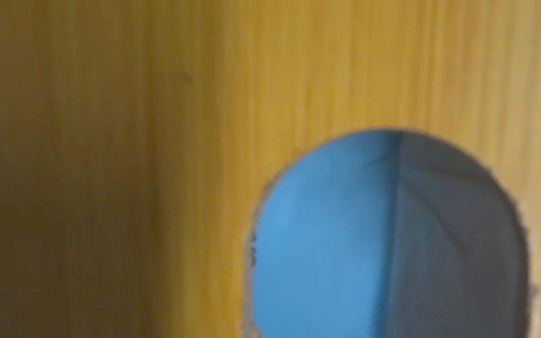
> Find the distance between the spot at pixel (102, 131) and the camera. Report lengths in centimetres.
8.3 centimetres.
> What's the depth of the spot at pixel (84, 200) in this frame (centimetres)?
8.3 centimetres.
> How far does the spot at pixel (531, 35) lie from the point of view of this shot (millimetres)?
68 millimetres.
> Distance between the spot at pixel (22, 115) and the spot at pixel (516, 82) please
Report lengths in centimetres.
8.3 centimetres.
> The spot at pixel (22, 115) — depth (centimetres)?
8.6 centimetres.
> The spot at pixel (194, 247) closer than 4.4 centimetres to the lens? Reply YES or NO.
NO.
